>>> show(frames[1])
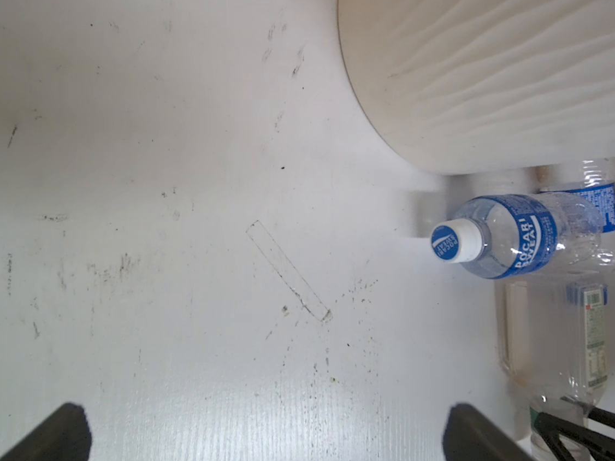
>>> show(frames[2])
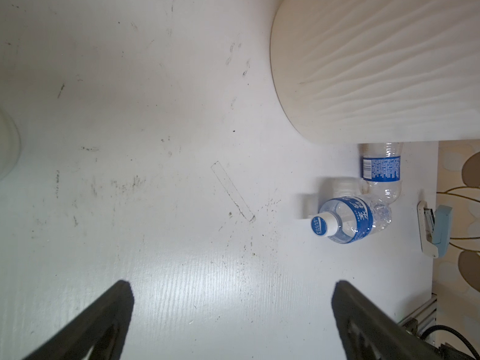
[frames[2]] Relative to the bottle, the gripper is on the left.
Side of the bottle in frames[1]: right.
